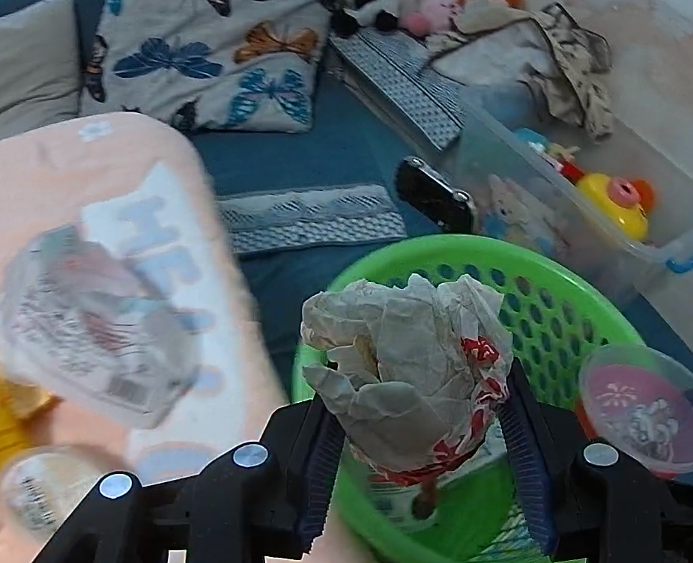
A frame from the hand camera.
What's the depth of the surface at (590,0) in this frame?
=> Approx. 69.1 cm
Find the distance between the surface at (374,17) and the camera.
=> Approx. 100.9 cm
How far is the surface at (193,195) from where the picture was taken?
=> Approx. 38.7 cm
